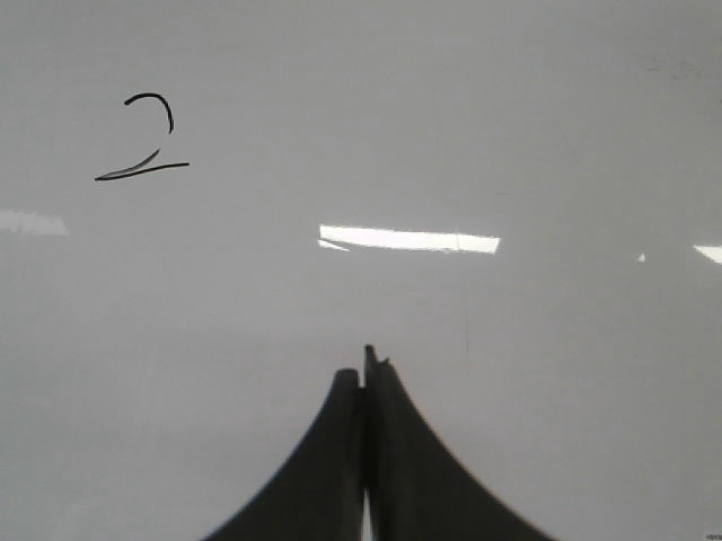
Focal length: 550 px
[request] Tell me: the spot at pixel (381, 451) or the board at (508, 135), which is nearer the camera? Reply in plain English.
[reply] The nearer to the camera, of the spot at pixel (381, 451) and the board at (508, 135), is the spot at pixel (381, 451).
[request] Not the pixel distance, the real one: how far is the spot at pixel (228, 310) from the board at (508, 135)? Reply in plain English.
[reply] Measured point to point, the spot at pixel (228, 310) and the board at (508, 135) are 0.214 meters apart.
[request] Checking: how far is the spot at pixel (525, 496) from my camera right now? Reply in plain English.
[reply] The spot at pixel (525, 496) appears at a camera distance of 0.350 meters.
